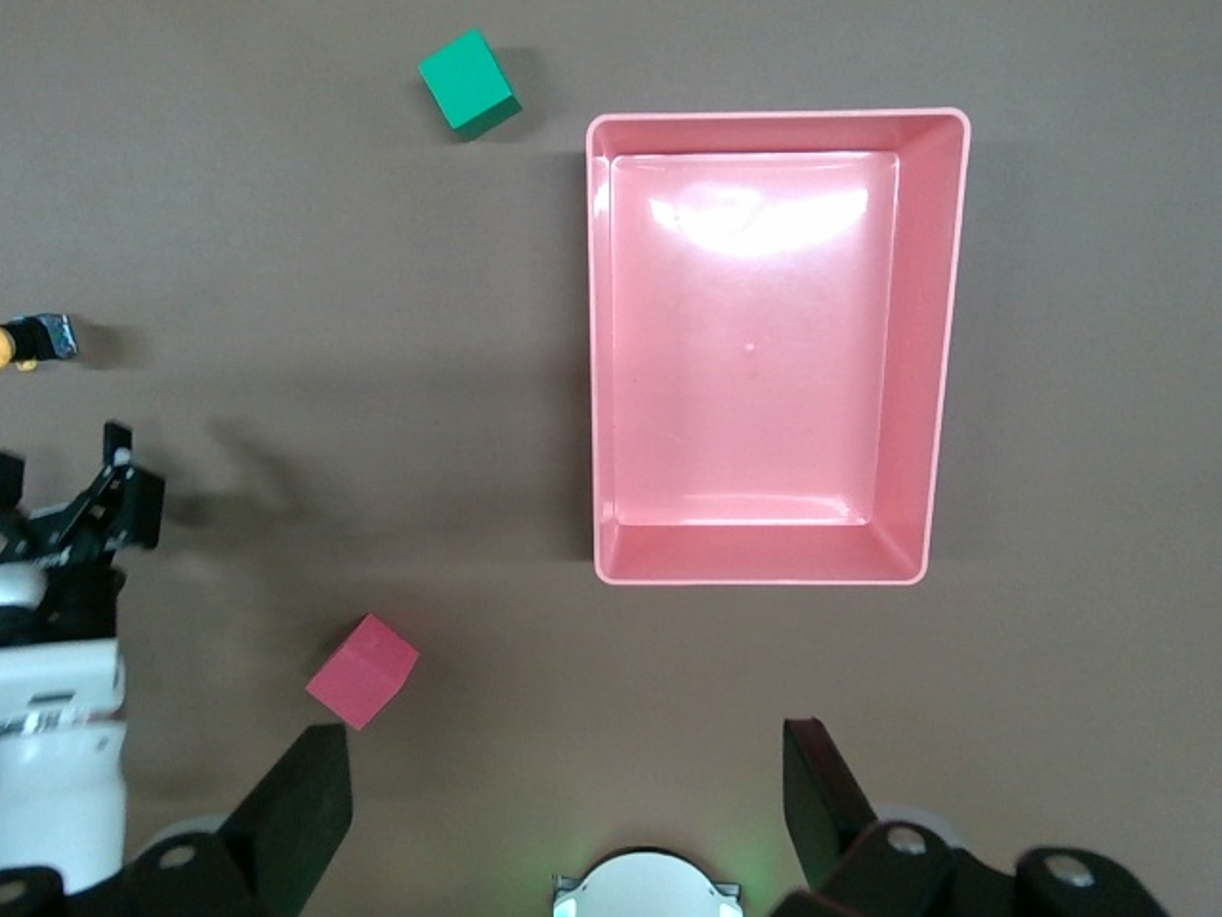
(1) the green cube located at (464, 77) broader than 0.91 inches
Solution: Yes
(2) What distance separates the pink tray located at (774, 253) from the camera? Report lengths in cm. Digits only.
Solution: 57.5
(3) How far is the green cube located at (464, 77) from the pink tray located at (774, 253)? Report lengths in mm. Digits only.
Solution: 259
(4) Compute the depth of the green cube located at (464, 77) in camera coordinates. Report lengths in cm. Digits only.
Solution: 50.7
